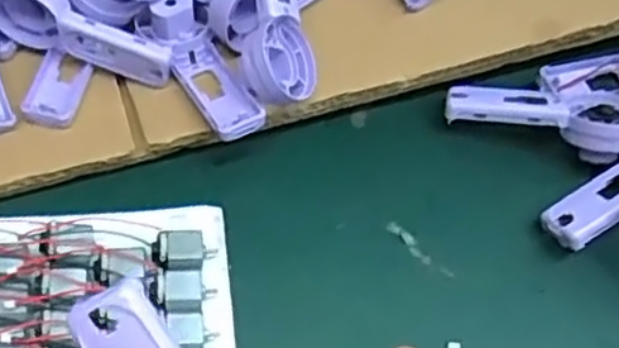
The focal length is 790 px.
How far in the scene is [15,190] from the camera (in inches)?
14.18

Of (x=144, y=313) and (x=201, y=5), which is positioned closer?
(x=144, y=313)

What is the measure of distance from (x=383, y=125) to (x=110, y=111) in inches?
5.46

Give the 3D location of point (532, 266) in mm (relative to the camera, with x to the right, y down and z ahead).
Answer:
(104, 44, 382)

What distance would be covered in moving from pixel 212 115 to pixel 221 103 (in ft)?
0.048

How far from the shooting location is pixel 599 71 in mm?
434

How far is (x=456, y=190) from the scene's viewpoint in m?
0.396

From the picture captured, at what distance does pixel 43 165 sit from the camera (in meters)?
0.364

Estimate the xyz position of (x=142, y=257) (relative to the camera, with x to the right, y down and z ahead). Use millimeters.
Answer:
(-75, 37, 346)

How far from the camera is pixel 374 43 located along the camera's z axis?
0.416 m

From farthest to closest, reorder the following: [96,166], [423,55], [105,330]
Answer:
[423,55] > [96,166] > [105,330]

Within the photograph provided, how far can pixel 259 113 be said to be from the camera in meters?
0.371

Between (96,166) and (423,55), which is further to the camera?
(423,55)

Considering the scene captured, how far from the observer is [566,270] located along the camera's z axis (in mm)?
382

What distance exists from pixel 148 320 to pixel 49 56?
0.720ft

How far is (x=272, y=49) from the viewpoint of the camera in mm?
383

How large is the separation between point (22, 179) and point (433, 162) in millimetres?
201

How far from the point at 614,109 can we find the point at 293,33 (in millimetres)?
162

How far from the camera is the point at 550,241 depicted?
387 millimetres

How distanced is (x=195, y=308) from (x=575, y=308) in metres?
0.173

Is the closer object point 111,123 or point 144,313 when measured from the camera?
point 144,313

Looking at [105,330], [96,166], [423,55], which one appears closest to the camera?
[105,330]

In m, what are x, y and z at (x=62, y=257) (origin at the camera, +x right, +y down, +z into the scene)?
(-0.110, 0.037, 0.340)
